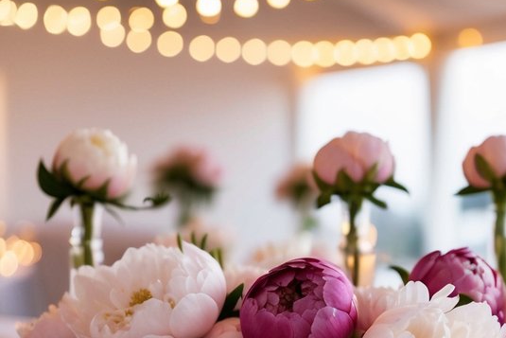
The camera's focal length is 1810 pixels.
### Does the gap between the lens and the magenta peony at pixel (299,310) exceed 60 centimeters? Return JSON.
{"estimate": true}

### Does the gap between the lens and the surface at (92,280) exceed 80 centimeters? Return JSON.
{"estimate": true}

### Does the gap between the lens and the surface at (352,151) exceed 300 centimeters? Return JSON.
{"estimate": false}

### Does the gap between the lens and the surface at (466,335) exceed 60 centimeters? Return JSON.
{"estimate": true}

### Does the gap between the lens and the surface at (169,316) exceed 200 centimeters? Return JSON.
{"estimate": false}

